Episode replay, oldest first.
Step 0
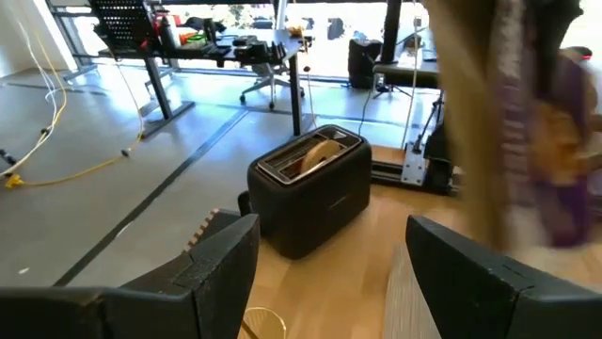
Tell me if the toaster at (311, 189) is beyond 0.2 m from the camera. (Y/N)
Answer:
Y
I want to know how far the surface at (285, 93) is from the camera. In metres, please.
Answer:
3.31 m
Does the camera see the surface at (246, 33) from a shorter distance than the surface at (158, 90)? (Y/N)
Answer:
Y
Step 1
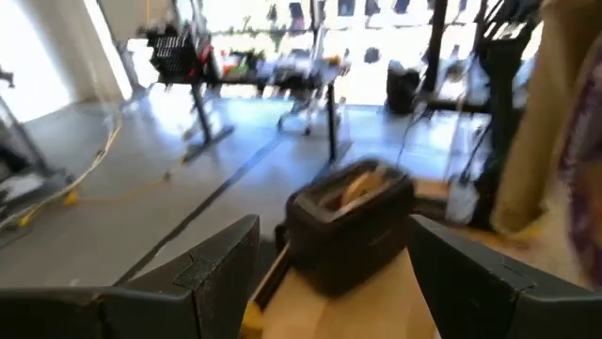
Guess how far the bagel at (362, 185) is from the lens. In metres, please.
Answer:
0.54 m
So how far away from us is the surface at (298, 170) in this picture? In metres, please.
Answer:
2.52 m
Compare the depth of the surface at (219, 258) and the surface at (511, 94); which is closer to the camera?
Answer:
the surface at (219, 258)
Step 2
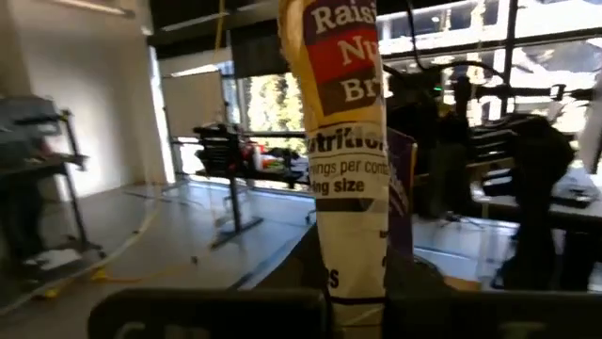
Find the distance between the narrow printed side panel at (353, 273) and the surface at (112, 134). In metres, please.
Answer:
4.86 m
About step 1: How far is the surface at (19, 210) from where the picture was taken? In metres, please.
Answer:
2.24 m
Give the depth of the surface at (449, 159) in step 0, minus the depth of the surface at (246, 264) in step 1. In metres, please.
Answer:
0.59 m
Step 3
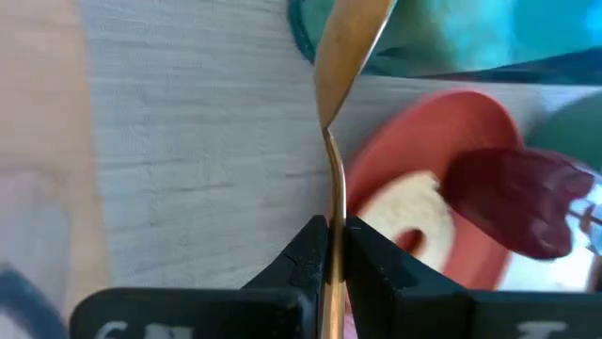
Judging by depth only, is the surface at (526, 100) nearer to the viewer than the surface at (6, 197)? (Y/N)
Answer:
N
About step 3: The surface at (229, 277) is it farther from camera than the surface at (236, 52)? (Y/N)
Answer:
Y
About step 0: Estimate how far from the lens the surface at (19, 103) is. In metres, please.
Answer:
3.26 m
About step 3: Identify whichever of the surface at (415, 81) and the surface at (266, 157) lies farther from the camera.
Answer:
the surface at (415, 81)
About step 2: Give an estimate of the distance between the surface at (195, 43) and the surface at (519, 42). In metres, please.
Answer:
3.69 m
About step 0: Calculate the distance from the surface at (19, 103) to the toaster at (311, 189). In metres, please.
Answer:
4.21 m
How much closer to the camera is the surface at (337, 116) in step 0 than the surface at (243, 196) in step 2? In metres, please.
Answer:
1.35 m
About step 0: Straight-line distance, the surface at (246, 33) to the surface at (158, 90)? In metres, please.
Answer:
1.10 m
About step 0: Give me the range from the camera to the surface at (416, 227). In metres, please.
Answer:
0.10 m
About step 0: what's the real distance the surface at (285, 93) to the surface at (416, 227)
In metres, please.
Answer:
3.34 m
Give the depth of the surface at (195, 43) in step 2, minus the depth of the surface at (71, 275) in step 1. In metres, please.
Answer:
2.27 m
